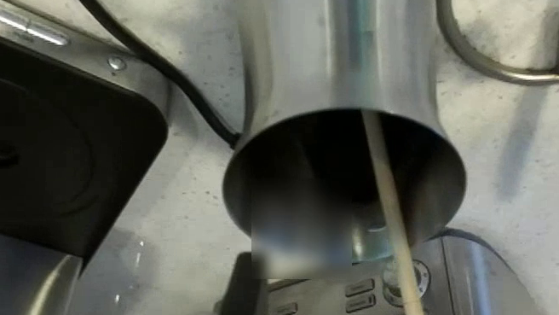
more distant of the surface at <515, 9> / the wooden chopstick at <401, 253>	The surface at <515, 9>.
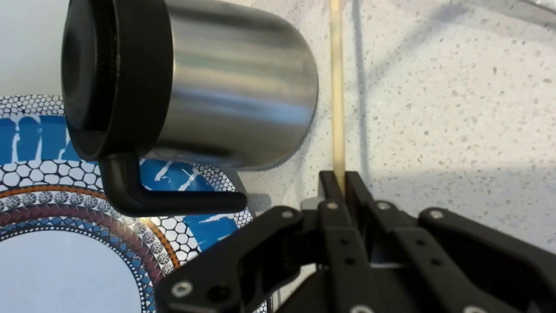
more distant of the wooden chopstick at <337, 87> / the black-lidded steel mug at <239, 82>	The black-lidded steel mug.
